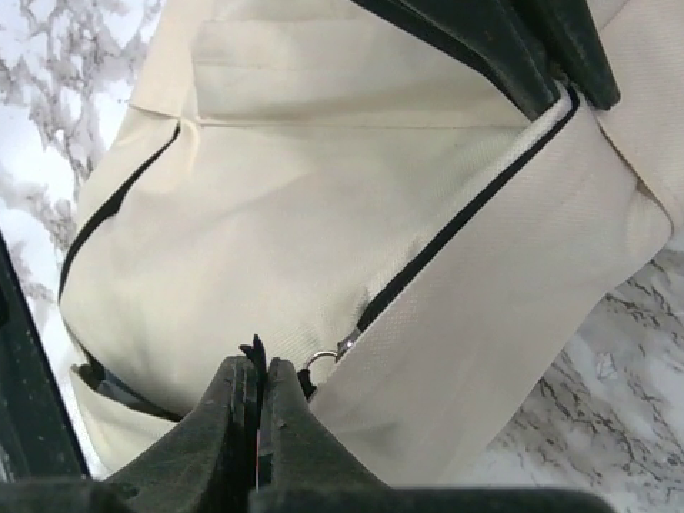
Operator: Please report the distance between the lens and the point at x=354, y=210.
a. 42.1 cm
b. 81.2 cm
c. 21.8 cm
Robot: c. 21.8 cm
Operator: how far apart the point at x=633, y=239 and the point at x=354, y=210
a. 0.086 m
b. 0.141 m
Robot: a. 0.086 m
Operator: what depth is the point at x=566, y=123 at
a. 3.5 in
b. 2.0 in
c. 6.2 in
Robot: c. 6.2 in
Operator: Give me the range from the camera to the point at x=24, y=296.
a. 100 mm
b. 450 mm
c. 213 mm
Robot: b. 450 mm
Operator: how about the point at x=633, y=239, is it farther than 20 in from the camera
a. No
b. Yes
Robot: a. No
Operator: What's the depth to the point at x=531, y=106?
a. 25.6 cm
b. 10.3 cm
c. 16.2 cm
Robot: c. 16.2 cm
